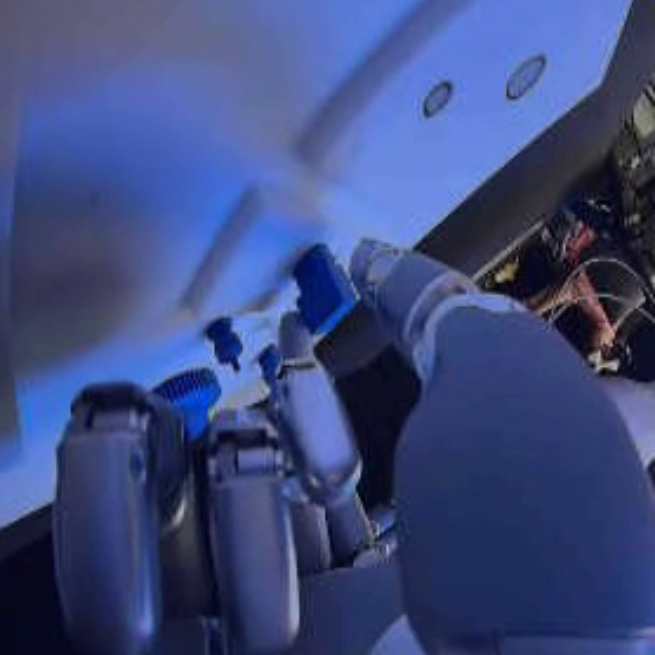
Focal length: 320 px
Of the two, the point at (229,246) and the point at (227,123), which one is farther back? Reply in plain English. The point at (229,246), by depth.
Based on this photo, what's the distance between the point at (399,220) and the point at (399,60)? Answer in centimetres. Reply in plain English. Estimated: 9.5 centimeters.
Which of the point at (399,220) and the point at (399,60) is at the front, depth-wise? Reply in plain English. Looks like the point at (399,60).
